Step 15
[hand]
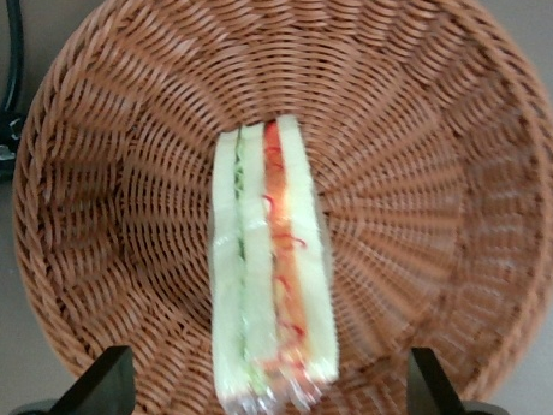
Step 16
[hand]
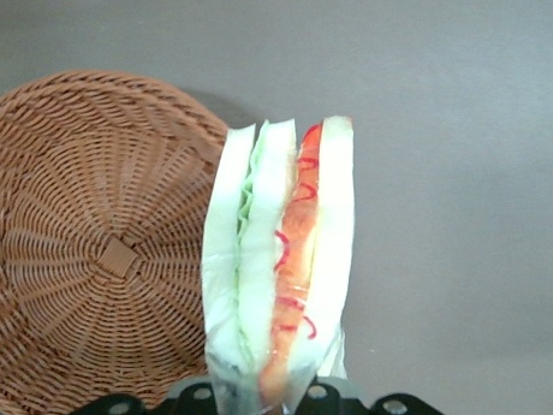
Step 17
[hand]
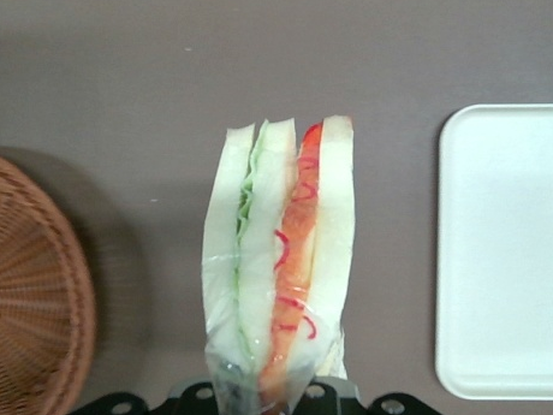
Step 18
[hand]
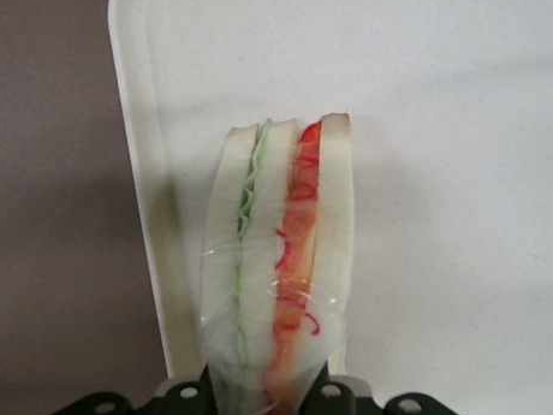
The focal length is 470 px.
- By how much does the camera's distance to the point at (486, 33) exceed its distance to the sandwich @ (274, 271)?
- Roughly 4 cm
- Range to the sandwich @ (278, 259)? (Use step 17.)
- Roughly 14 cm
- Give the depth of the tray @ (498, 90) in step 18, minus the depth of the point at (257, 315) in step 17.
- 5 cm
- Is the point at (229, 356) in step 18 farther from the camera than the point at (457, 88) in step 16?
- No
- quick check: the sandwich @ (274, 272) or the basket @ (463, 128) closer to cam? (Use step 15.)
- The sandwich
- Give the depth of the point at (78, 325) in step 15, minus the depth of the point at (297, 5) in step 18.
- 7 cm
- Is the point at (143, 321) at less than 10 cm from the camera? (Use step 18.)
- No
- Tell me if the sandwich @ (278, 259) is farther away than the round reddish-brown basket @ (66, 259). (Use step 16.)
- No
